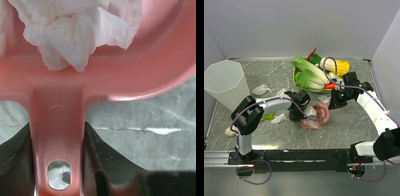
How far is the handle at (x=57, y=151) from where the picture was taken, in centimetres? Format: JSON
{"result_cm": 12.3}
